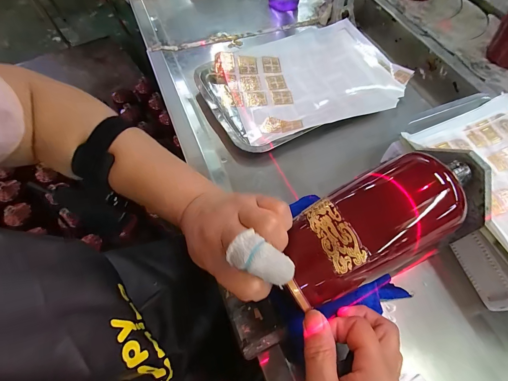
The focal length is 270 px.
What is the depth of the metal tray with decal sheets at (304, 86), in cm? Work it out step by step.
Opposite edges: (225, 131), (409, 69)
True span ≈ 33.6 cm
Span in pixels = √((409 − 225)² + (131 − 69)²) = 194 px
Distance from the camera = focal length × true span ÷ span in pixels = 270 × 33.6 ÷ 194 = 46.8 cm
